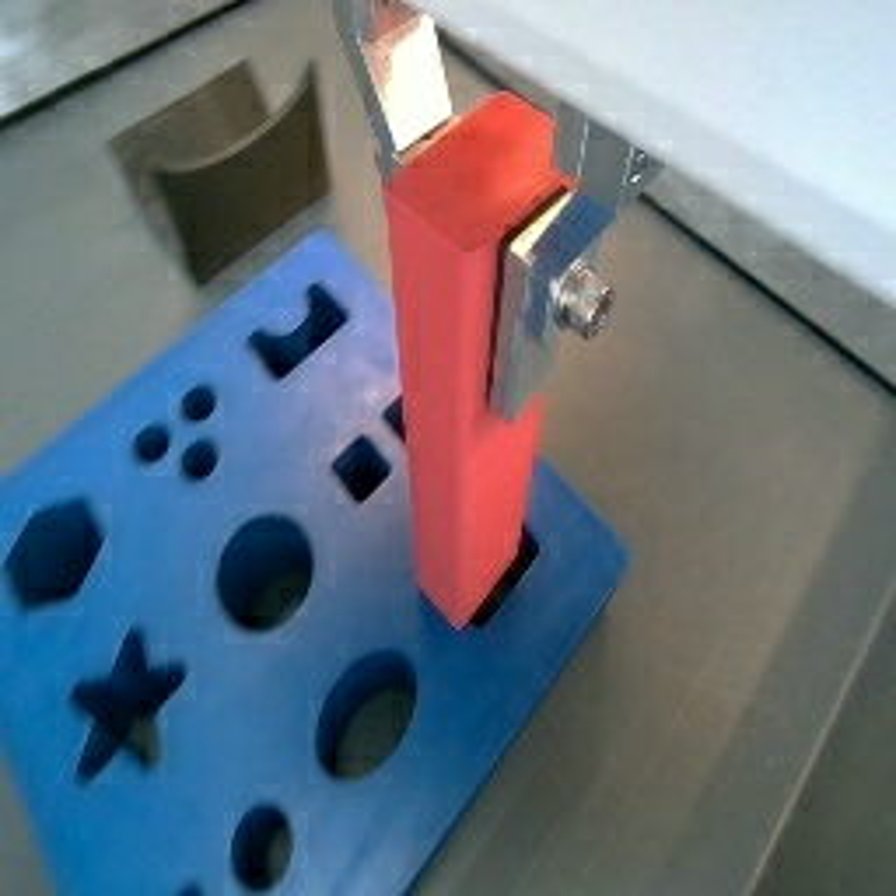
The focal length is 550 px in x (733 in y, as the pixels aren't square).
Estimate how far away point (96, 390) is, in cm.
34.3
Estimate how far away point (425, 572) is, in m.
0.22
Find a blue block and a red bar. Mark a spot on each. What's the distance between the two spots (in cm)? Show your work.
Blue block: at (211, 575), depth ≈ 24.0 cm
Red bar: at (453, 211), depth ≈ 11.7 cm
Offset in the image plane ≈ 13.0 cm
Depth offset = 24.0 - 11.7 = 12.3 cm
Total distance = √(offset in the image plane² + depth offset²) = √(13.0² + 12.3²) = 17.9 cm
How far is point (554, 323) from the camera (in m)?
0.12
